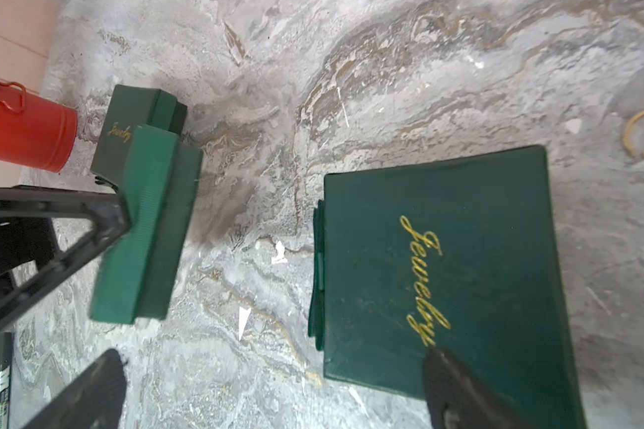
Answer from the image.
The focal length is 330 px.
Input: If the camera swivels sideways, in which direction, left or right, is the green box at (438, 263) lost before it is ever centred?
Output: left
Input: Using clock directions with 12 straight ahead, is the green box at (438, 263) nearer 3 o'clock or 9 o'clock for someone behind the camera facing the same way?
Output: 3 o'clock
